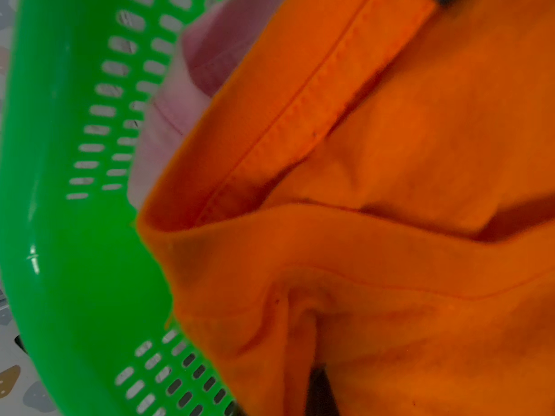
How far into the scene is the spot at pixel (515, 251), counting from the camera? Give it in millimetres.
Around 70 mm

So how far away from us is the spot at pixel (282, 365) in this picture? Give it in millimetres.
Around 75 mm

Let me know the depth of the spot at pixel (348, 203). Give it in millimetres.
Around 71 mm

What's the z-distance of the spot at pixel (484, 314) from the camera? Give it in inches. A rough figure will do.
Around 3 in

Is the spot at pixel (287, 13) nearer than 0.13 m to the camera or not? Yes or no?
Yes

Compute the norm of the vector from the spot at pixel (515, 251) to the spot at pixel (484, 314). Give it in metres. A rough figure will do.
Around 0.02 m

